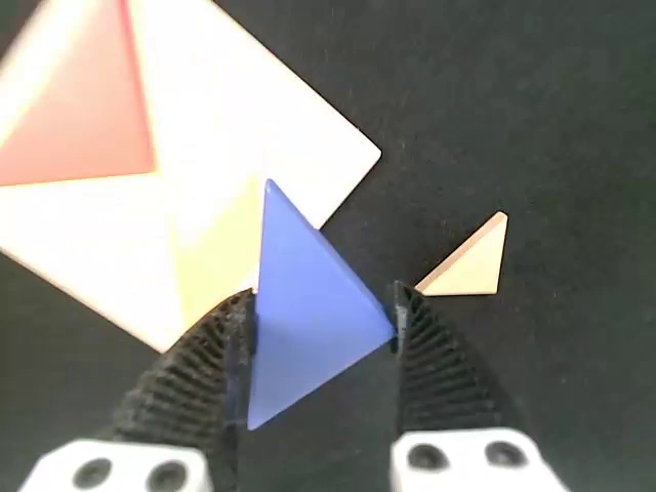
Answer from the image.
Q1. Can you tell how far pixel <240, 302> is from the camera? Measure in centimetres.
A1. 12.3

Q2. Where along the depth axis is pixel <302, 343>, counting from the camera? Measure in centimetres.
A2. 12.6

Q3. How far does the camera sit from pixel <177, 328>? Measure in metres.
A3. 0.203

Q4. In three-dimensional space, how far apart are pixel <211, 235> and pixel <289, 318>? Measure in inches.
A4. 3.1

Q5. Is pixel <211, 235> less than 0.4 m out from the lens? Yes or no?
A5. yes

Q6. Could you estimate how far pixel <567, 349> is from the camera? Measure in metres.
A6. 0.234

